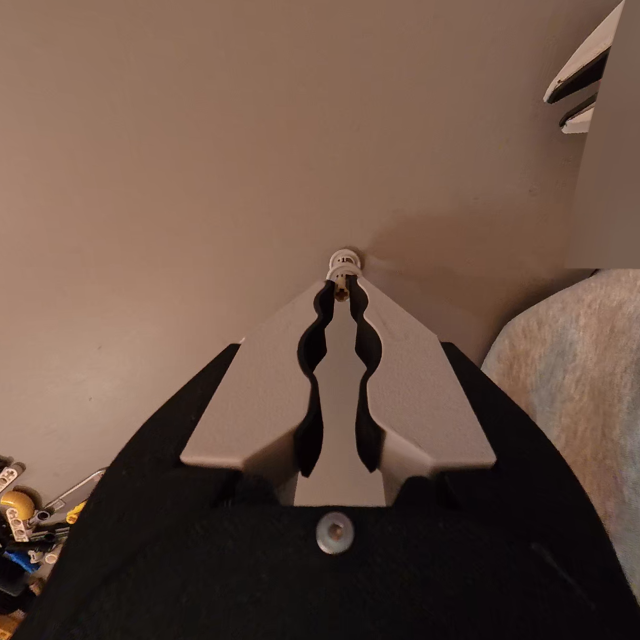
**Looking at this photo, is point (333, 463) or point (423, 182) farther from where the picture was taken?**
point (333, 463)

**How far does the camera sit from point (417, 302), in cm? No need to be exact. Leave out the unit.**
20

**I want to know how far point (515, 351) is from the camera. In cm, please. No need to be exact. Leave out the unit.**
20

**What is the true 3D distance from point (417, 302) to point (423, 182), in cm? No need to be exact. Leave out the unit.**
7

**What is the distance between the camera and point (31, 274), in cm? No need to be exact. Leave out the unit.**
19

